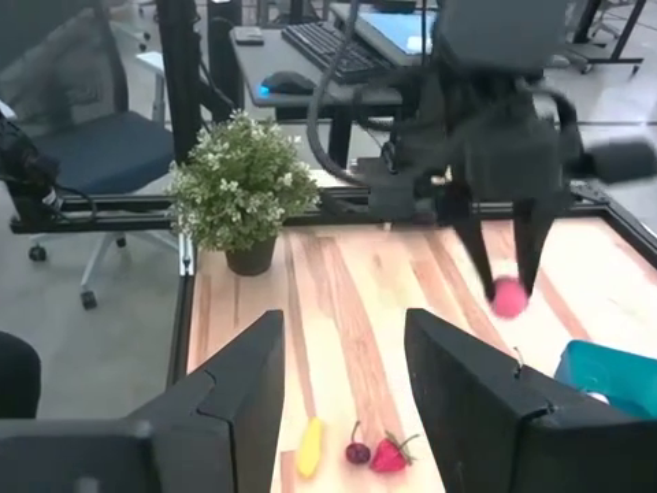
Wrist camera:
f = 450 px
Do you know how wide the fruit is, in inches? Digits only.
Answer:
1.0
